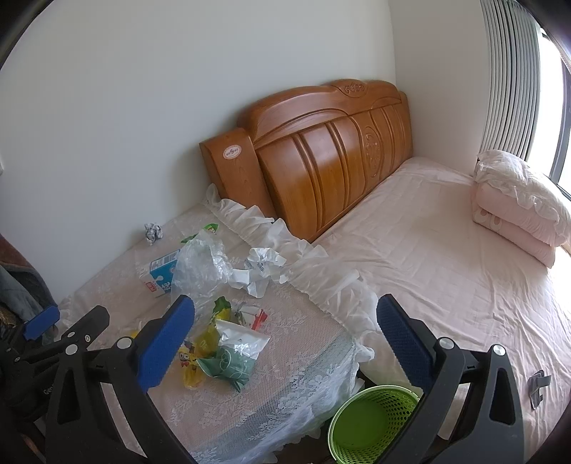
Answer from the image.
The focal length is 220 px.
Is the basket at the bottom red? No, it's green.
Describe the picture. Two black grippers with blue parts reach into a bedroom where crumpled wrappers and packaging lie on a surface beside a brown headboard, with a green basket below and pale bedding to the right.
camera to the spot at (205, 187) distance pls Roughly 0.684 m.
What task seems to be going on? Crumpled wrappers and other litter seem to be getting picked up, probably to go in a bin.
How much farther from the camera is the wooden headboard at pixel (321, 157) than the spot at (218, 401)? Looks like 0.532 m.
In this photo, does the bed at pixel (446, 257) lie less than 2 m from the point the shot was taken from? yes
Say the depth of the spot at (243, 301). I'd say 0.387 m.
